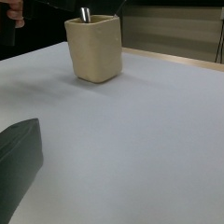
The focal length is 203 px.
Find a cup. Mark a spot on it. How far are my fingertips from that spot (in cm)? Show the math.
Where the fingertips would meet: pixel (136, 127), depth ~ 11.2 cm
Cup: pixel (95, 48), depth ~ 34.5 cm
Ahead = object depth - fingertip depth = 34.5 - 11.2 = 23.3 cm
Right of the fingertips ~ -5.2 cm
Down from the fingertips ~ -11.8 cm
Total distance = sqrt(ahead**2 + right**2 + down**2) = sqrt(23.3**2 + (-5.2)**2 + (-11.8)**2) = 26.6 cm
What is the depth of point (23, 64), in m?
0.516
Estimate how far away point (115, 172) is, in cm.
20.6
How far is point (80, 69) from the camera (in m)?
0.386
